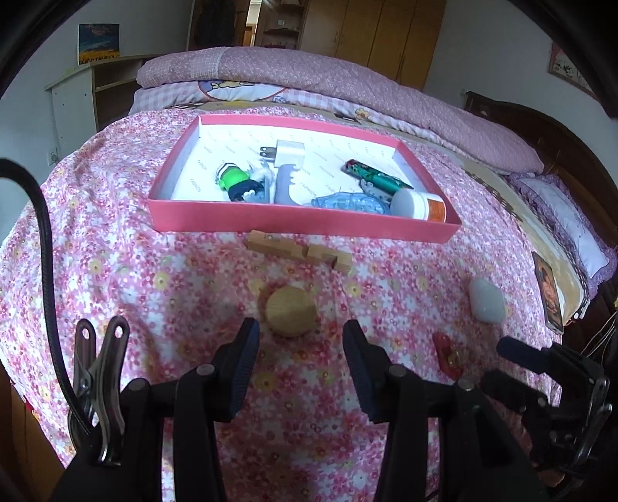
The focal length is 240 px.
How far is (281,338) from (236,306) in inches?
1.37

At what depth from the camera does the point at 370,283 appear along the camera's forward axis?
17.3 centimetres

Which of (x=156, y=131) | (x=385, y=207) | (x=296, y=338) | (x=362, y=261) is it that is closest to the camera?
(x=296, y=338)

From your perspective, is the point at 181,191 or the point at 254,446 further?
the point at 181,191

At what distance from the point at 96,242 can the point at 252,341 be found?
0.507 ft

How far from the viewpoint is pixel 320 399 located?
12.0 centimetres

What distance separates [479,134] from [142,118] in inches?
47.14

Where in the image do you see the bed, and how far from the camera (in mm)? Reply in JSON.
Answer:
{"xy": [115, 239], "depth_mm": 151}

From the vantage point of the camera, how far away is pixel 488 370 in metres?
0.146

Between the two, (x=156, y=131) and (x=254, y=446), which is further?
(x=156, y=131)

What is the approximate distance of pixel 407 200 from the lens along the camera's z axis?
0.621 feet

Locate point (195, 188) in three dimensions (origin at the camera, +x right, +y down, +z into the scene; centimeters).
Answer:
(-9.5, -6.9, 19.3)

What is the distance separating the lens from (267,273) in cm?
16.3

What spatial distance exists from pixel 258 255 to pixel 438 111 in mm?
955

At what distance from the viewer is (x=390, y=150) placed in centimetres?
29.9

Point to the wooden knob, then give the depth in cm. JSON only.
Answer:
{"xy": [290, 311], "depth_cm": 14.0}

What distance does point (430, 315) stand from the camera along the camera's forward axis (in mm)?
166

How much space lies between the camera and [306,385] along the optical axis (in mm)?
124

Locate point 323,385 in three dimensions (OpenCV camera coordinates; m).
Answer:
(0.014, 0.071, 0.125)

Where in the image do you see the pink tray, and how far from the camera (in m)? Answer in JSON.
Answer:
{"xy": [301, 223], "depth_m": 0.174}
